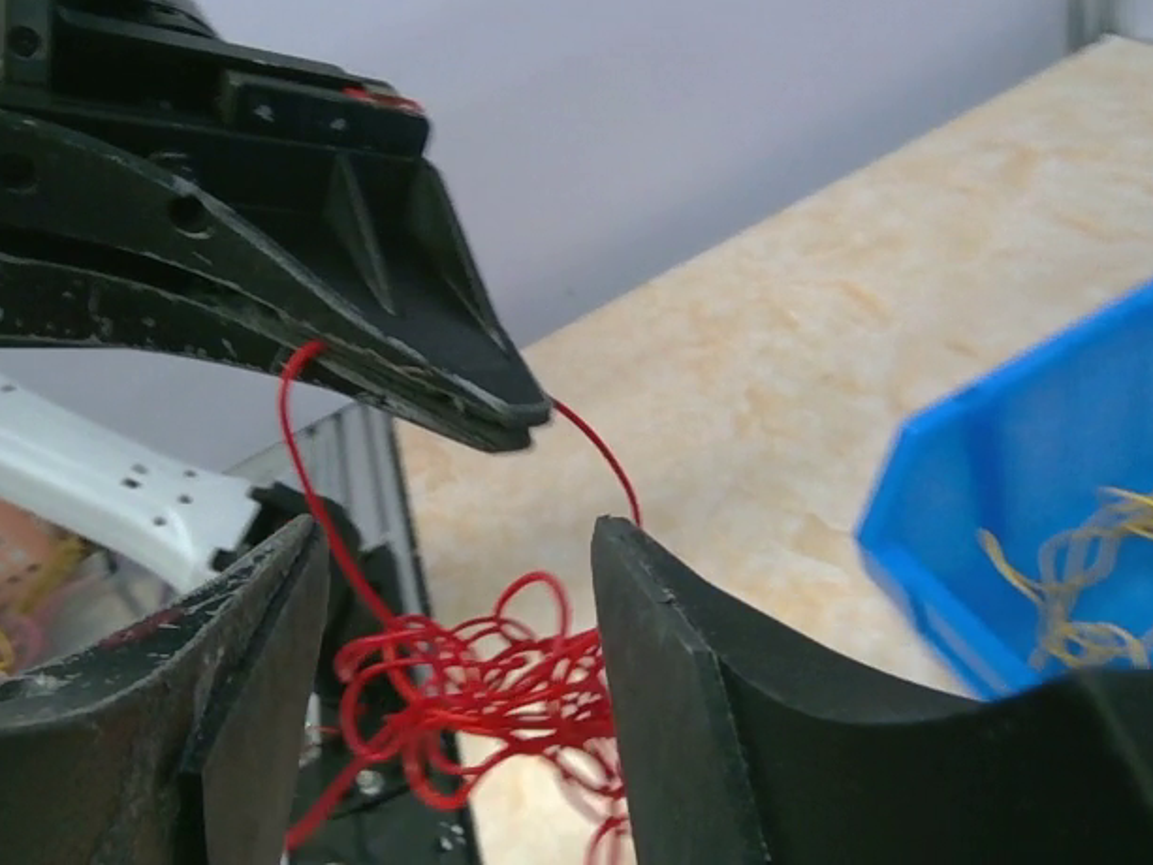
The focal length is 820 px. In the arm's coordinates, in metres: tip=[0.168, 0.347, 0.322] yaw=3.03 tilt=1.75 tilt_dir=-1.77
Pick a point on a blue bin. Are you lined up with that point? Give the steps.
Blue bin: pixel (1091, 414)
Going straight down, the gripper lands: below the picture
Offset right in the picture ≈ 0.219 m
Offset up in the picture ≈ 0.195 m
Picture right, in the arm's axes = (cos(yaw), sin(yaw)) = (cos(3.03), sin(3.03)) = (-0.994, 0.111)
Picture up, in the arm's axes = (-sin(yaw), cos(yaw)) = (-0.111, -0.994)
Move = offset right × picture right + offset up × picture up = 0.219 × (-0.994, 0.111) + 0.195 × (-0.111, -0.994) = (-0.239, -0.170) m
New position = tip + move = (0.168, 0.347) + (-0.239, -0.170) = (-0.071, 0.177) m
Length of the move = √((-0.239)² + (-0.170)²) = 0.293 m
Lined up (within 0.02 m)? 0.293 ≥ 0.02, so no
